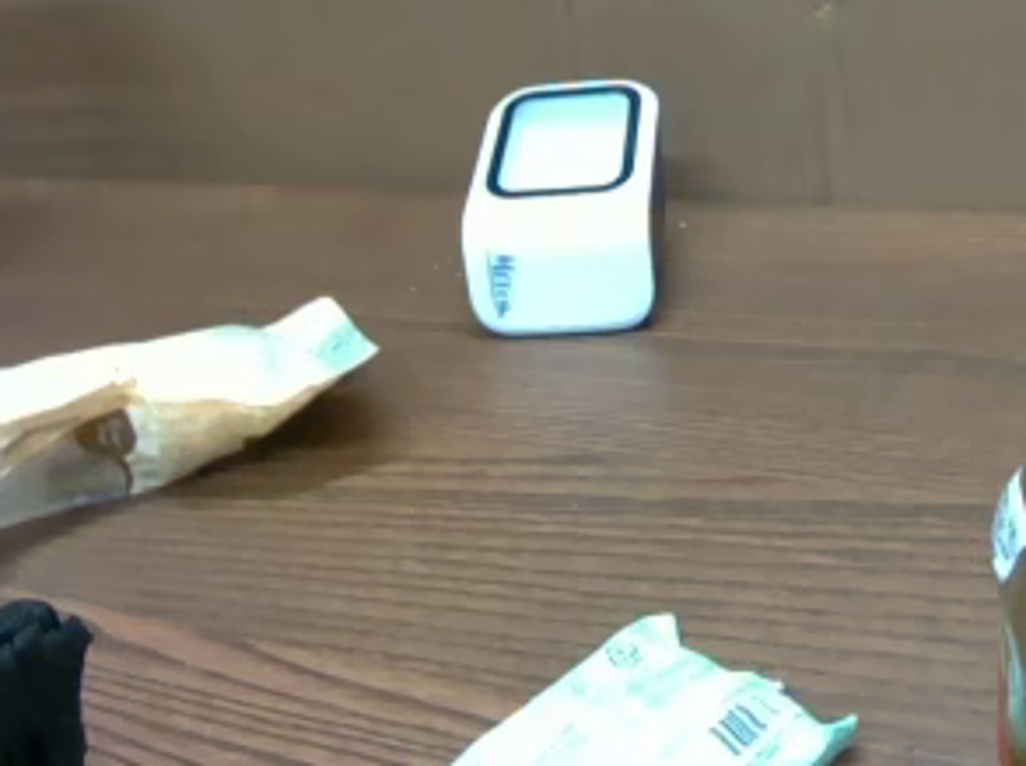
**Question:** Reading the photo right to left like a line of Arabic text, do you come to the crumpled cream pouch before or after the photo's centre?
**Answer:** After.

**Question:** A puck slides from the crumpled cream pouch horizontally toward the left border of the image. Will it go over the image's central vertical line?
**Answer:** No.

